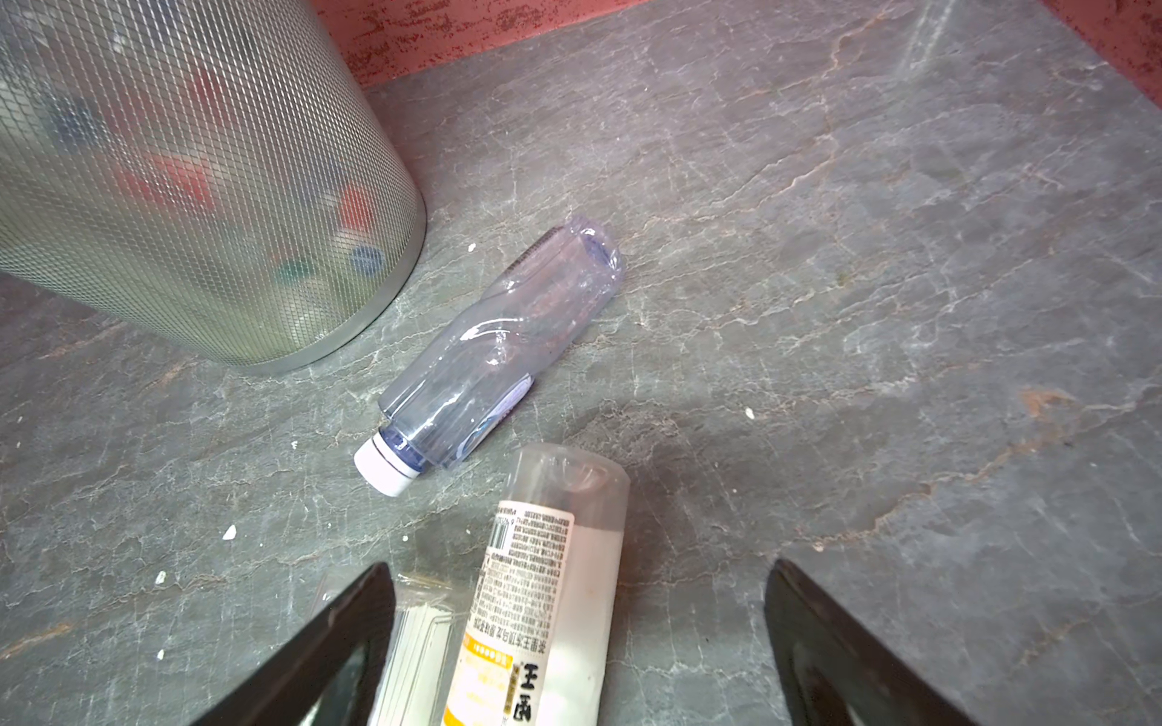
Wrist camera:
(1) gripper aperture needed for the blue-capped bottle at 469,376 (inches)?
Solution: I'd say 2.2 inches.
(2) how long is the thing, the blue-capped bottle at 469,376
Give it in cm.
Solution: I'd say 18.2 centimetres.
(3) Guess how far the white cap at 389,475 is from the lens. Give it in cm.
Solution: 21.3 centimetres, roughly.
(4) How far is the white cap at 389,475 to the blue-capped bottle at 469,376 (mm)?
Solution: That's roughly 64 millimetres.
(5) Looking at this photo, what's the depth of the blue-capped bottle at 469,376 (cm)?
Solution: It's about 21.4 centimetres away.
